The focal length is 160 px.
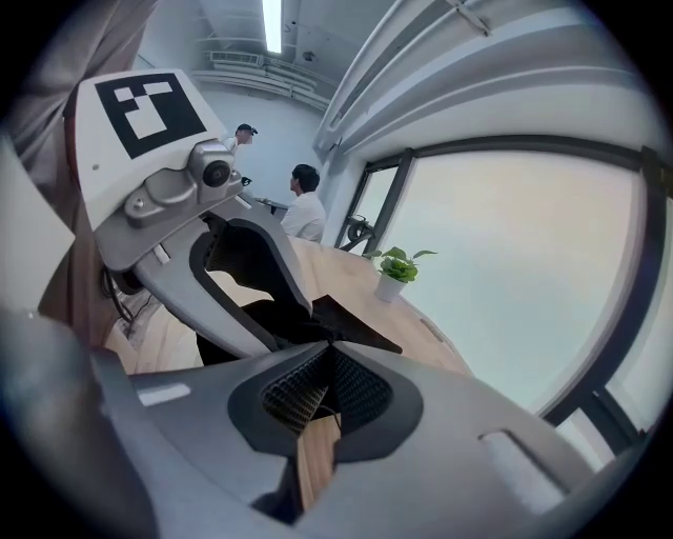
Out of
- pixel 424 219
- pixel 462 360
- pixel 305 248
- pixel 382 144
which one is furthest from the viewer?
pixel 382 144

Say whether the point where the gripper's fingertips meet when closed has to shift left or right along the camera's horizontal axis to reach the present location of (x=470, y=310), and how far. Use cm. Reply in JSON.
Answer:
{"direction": "right", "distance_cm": 69.5}

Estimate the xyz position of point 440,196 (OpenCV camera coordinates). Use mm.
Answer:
(745, -493, 953)

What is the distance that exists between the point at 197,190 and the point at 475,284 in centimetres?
99.6

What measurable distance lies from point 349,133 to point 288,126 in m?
1.40

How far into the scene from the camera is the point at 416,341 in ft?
1.32

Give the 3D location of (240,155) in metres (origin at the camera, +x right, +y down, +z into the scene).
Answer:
(-1.688, -1.983, 2.264)

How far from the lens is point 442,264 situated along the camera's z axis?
2.845 feet

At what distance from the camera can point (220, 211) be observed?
9.0cm

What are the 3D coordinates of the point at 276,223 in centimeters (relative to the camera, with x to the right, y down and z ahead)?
(-4.9, -3.6, 12.7)

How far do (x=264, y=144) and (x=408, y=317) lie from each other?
130.05 inches

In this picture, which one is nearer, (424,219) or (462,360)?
(462,360)

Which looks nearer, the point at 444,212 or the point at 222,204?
the point at 222,204

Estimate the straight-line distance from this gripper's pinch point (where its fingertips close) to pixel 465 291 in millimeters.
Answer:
916

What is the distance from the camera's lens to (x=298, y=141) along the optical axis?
2411mm

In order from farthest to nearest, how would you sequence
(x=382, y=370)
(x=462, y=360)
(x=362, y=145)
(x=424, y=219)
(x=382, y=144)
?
1. (x=362, y=145)
2. (x=382, y=144)
3. (x=424, y=219)
4. (x=462, y=360)
5. (x=382, y=370)

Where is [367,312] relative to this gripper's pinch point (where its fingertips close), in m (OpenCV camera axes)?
(0.107, 0.088, 0.363)

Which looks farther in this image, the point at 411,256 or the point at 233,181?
the point at 411,256

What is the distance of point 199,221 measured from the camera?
0.253ft

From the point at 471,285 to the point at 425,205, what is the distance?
27.25 inches

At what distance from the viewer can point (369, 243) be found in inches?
60.40

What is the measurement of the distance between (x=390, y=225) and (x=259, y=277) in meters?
1.49

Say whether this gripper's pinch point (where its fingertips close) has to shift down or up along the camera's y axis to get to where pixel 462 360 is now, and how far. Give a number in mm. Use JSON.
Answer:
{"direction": "down", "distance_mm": 235}

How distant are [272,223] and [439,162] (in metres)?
1.44

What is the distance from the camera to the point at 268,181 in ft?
8.50

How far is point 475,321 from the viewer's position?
606 mm

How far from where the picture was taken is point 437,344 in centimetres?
41.5
